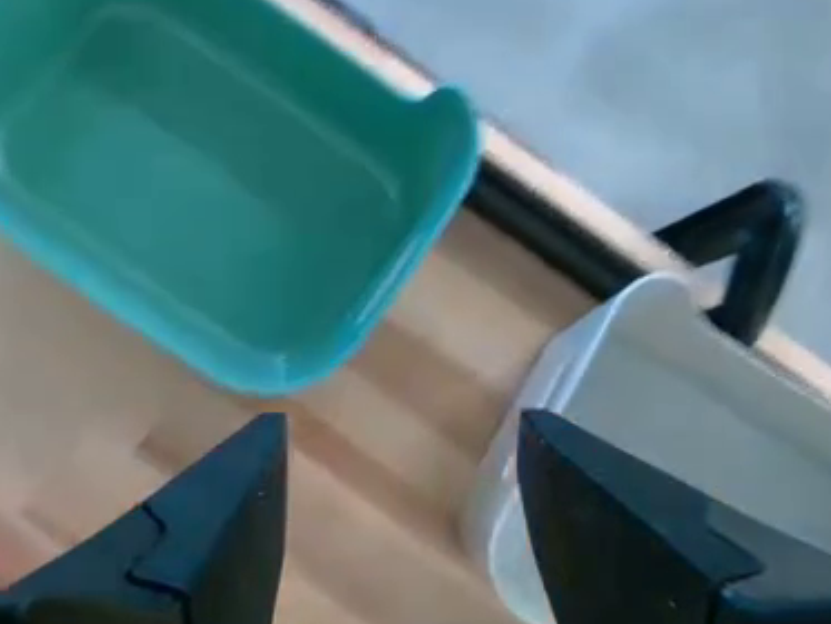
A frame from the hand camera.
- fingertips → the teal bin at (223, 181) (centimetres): 25.7
